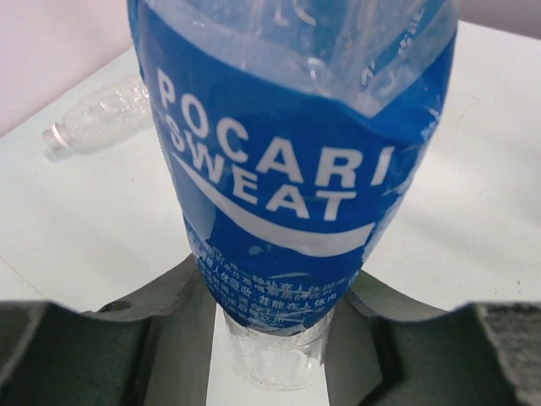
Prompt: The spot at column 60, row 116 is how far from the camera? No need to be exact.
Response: 489 millimeters or so.

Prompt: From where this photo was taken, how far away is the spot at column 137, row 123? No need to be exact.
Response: Its depth is about 451 millimeters.

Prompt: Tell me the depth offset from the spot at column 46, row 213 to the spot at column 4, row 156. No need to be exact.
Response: The spot at column 4, row 156 sits 60 millimeters further back.

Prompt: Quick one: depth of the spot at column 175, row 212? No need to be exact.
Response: The depth is 379 millimeters.

